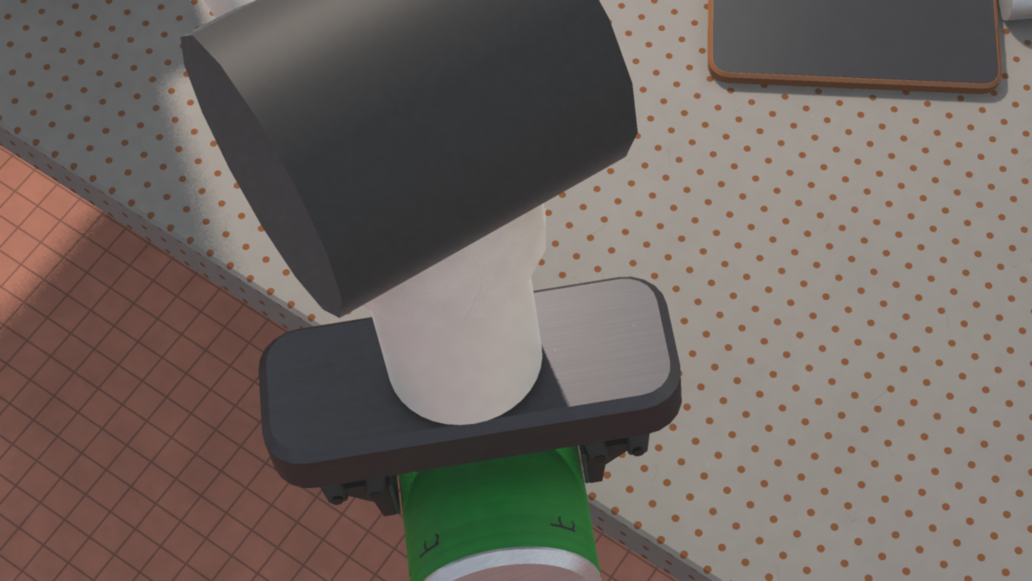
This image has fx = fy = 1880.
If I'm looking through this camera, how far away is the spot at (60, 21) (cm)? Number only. 95.9
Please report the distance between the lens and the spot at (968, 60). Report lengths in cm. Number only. 93.9
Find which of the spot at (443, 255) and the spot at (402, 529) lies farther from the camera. spot at (402, 529)
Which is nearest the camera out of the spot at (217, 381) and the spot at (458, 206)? spot at (458, 206)
